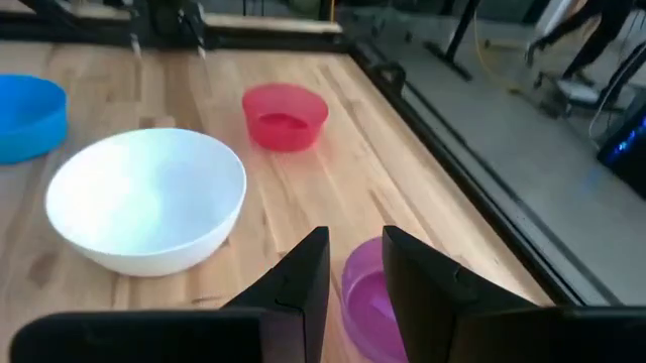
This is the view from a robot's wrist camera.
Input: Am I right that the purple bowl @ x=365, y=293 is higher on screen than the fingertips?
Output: No.
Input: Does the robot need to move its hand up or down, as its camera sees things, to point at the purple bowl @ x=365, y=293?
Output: Down.
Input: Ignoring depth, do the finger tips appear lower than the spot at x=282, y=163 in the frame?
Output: Yes.
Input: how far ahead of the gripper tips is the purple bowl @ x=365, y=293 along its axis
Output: Roughly 0.166 metres.
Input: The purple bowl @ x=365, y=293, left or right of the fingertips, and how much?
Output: 0.029 metres to the right.
